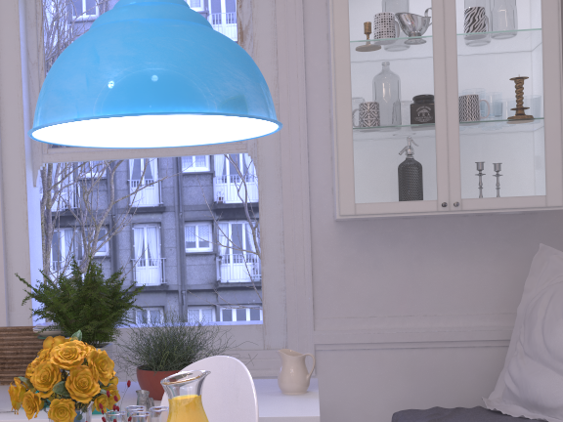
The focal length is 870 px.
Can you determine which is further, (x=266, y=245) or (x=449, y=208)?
(x=266, y=245)

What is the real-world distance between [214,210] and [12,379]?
3768mm

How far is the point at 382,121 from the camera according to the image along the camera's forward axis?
3283mm

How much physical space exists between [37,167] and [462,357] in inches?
79.8

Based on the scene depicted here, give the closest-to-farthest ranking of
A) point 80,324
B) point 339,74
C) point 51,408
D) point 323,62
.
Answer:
point 51,408 → point 80,324 → point 339,74 → point 323,62

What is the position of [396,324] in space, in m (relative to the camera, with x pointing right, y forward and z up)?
(0.48, 3.64, -0.48)

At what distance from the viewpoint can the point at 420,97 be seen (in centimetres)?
328

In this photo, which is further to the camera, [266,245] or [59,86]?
[266,245]

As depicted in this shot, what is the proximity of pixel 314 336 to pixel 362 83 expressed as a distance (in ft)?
3.50

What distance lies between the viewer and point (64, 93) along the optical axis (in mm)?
1735

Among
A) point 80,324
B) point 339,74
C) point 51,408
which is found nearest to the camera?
point 51,408

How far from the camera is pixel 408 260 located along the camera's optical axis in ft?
12.0

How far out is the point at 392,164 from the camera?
3.28 metres

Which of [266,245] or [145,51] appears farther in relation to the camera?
[266,245]

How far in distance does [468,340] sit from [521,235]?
18.8 inches

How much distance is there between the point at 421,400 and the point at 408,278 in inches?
20.0

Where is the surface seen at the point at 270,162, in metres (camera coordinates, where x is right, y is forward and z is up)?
(-0.05, 3.72, 0.20)

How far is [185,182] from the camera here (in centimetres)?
706

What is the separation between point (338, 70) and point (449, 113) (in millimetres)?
434

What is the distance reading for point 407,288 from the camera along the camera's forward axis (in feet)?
12.0

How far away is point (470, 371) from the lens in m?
3.63

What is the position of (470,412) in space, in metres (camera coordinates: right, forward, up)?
(0.71, 3.29, -0.76)

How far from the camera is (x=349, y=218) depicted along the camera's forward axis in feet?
10.8
